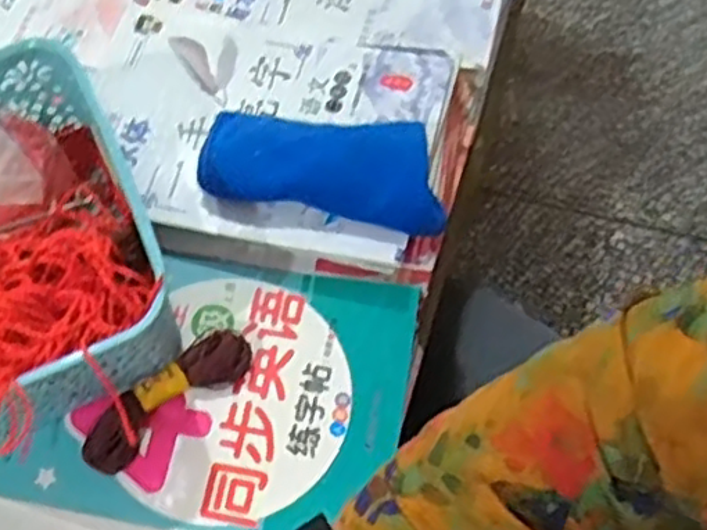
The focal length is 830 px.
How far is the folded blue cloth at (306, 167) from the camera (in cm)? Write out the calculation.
Edge pixels: (197, 183), (437, 197)
Real span ≈ 16.0 cm
Span in pixels = √((437 − 197)² + (197 − 183)²) = 240 px
Depth = focal length × real span / span in pixels = 830 × 16.0 / 240 = 55.3 cm
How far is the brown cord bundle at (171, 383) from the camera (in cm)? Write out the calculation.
Edge pixels: (83, 461), (244, 337)
Real span ≈ 12.9 cm
Span in pixels = √((244 − 83)² + (461 − 337)²) = 203 px
Depth = focal length × real span / span in pixels = 830 × 12.9 / 203 = 52.7 cm
